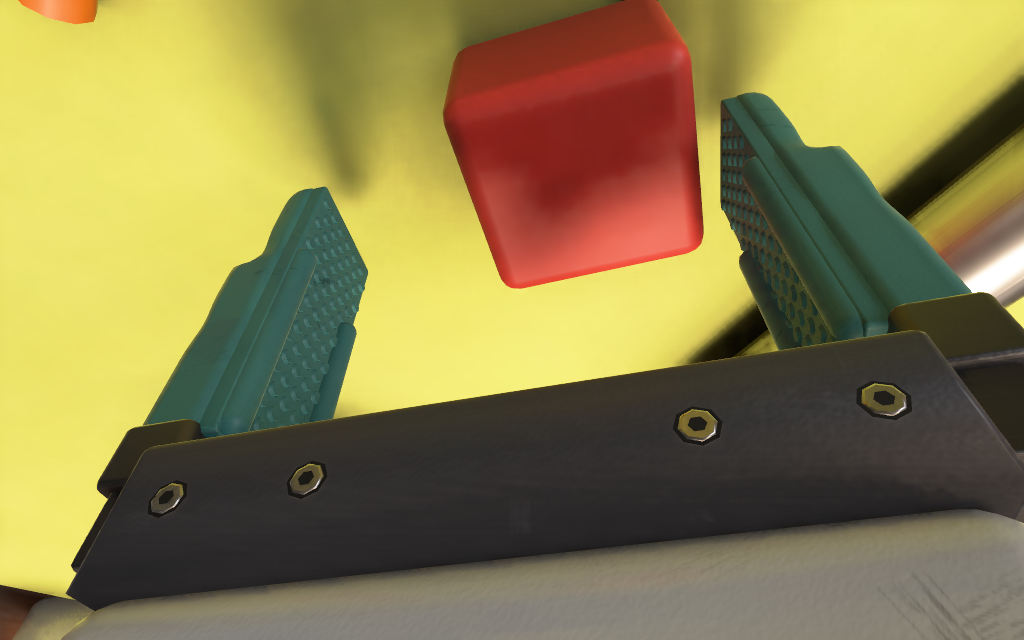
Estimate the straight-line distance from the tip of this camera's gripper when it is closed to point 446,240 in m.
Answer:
0.05

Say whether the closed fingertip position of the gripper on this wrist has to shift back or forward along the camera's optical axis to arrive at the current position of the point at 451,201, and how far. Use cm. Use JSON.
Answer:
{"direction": "forward", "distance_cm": 3.1}

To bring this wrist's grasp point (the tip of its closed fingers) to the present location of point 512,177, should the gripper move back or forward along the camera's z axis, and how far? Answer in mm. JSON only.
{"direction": "back", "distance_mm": 19}

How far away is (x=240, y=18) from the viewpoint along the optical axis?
147 millimetres

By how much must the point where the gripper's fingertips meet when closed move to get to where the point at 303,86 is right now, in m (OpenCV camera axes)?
(-0.058, -0.030, 0.007)

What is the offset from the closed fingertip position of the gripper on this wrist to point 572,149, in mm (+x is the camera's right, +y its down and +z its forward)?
(9, -5, -24)

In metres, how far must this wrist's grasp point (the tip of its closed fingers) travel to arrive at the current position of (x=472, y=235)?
0.04

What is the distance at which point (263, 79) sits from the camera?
0.514ft

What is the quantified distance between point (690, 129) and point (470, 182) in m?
0.05

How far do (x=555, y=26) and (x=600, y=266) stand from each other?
5.7cm

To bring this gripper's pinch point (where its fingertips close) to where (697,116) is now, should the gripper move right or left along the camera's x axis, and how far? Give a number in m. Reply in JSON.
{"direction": "right", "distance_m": 0.047}

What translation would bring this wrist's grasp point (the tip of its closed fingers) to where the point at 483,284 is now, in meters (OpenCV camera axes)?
(-0.013, 0.019, 0.052)

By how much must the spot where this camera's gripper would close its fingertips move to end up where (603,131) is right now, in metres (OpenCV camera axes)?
(0.016, -0.007, -0.026)

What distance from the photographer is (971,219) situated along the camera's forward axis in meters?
0.16

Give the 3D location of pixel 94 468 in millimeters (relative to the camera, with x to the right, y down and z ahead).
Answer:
(-193, 69, 276)

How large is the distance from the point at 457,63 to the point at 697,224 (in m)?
0.07

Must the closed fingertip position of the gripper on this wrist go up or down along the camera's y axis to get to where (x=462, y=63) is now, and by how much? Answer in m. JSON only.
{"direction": "up", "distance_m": 0.028}

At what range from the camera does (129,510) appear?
70 millimetres

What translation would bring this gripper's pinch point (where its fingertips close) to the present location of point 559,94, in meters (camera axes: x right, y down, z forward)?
(0.006, -0.013, -0.031)

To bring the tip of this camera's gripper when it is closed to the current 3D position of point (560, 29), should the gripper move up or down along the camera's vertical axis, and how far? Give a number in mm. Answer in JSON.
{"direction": "up", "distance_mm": 35}
